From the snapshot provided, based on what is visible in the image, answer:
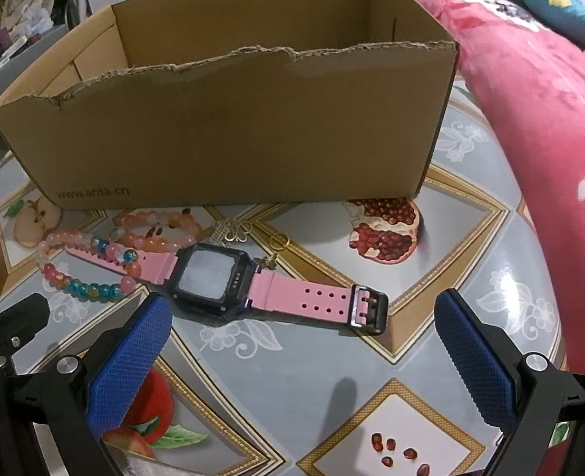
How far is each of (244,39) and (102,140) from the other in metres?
0.185

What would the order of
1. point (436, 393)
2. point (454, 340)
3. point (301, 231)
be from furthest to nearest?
point (301, 231) → point (436, 393) → point (454, 340)

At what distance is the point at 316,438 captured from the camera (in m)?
0.120

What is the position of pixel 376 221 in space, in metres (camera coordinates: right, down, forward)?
(0.046, -0.009, 0.175)

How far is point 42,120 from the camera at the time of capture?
127 mm

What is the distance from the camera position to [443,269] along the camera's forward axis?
0.509 ft

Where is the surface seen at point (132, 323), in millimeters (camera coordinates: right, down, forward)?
(-48, 27, 88)

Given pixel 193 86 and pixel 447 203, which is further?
pixel 447 203

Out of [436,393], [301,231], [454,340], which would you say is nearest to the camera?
[454,340]

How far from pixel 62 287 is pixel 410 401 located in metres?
0.198

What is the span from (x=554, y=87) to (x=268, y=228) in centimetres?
28.6

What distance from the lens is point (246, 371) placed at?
5.43 inches

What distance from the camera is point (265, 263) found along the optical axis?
166 mm

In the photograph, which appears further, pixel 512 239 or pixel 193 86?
pixel 512 239

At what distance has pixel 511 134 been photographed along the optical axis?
0.205 metres

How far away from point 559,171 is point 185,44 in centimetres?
33.6

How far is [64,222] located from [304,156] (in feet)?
0.582

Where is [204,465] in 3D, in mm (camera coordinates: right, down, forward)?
(-40, 102, 115)

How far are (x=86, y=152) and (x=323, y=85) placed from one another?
0.429 feet

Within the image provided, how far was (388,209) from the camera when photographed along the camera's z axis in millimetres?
179

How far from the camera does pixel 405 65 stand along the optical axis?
111 millimetres

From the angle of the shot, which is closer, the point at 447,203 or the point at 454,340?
the point at 454,340

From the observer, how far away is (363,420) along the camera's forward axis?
0.401 ft
